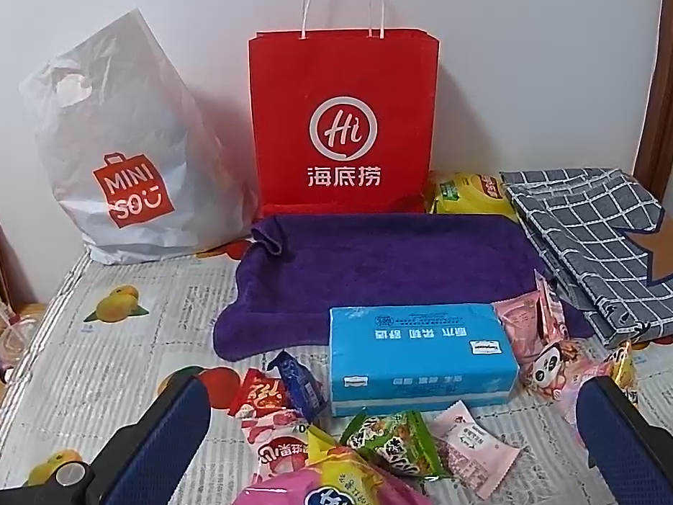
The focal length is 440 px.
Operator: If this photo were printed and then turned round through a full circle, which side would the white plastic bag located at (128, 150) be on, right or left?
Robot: left
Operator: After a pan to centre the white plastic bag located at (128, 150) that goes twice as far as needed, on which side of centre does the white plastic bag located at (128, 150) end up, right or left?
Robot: right
